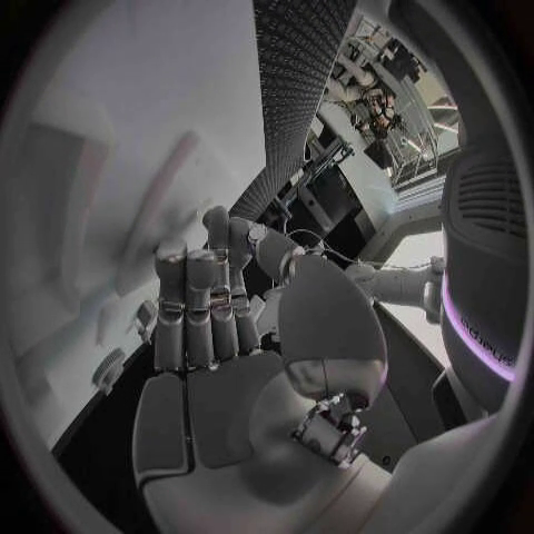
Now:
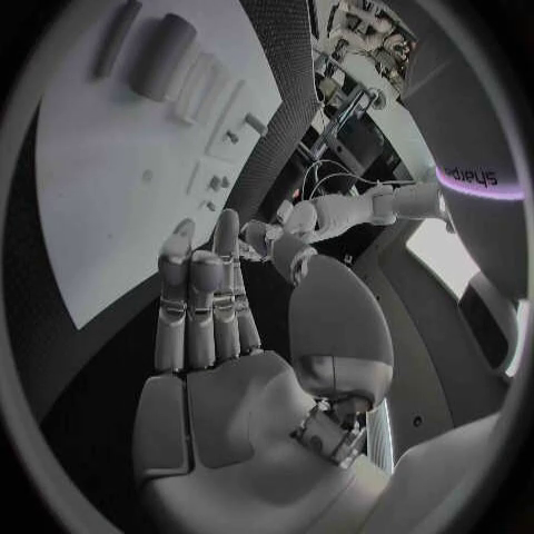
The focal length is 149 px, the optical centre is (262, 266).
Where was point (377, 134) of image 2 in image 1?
[342, 181]
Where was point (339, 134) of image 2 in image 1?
[312, 186]
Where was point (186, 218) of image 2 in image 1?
[112, 351]
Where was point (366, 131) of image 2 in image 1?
[339, 186]
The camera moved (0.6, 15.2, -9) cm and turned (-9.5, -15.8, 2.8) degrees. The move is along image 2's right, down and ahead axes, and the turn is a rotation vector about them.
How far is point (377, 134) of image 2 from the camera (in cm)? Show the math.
Same point in image 1: (342, 181)
Lens distortion: too large to triangulate
Estimated depth ≈ 168.7 cm
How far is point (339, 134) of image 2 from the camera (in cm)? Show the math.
Same point in image 1: (312, 186)
Lens distortion: too large to triangulate
Estimated depth ≈ 83.6 cm
